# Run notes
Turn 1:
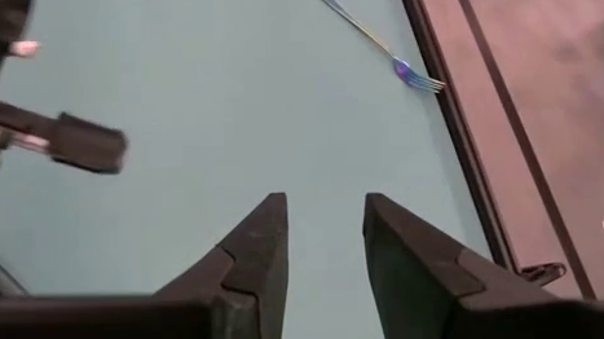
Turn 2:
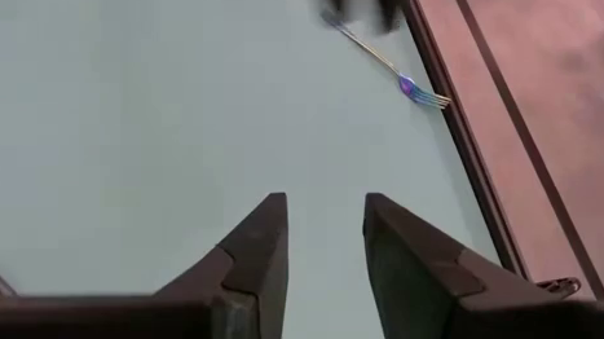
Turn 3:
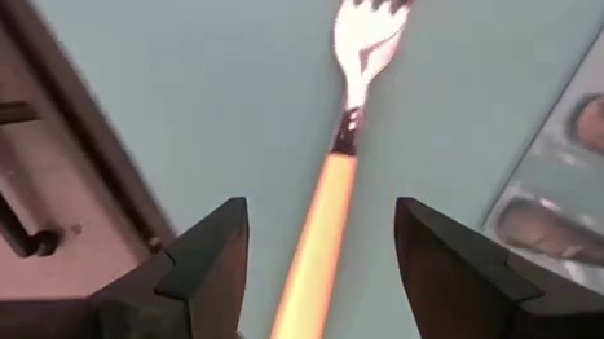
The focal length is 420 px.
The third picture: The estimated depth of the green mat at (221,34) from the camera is 0.14 meters.
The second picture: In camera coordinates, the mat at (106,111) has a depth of 0.41 meters.
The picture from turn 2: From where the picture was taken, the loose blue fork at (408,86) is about 0.56 meters away.
